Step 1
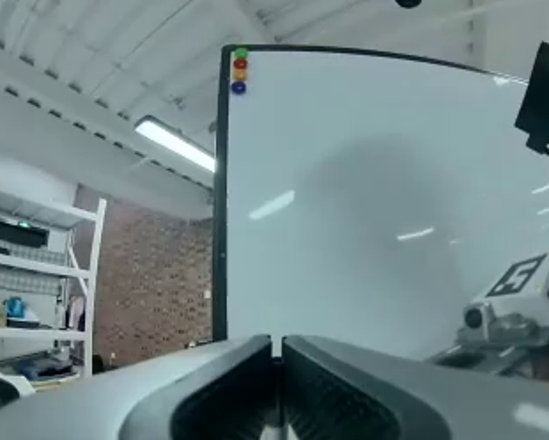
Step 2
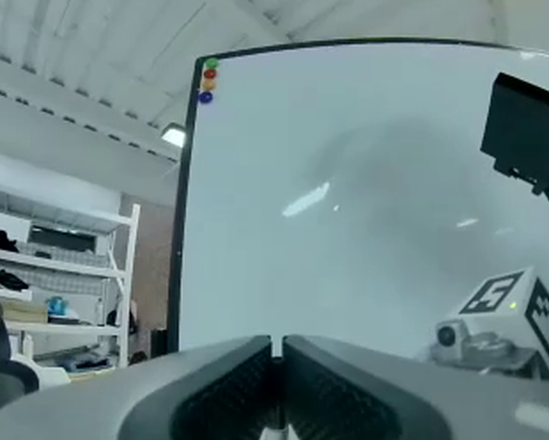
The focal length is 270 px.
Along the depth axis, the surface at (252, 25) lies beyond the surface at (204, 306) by 3.0 ft.
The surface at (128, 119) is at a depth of 6.9 ft.
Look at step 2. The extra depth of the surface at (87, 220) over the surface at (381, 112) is 4.4 ft.
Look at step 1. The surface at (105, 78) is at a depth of 5.4 ft.
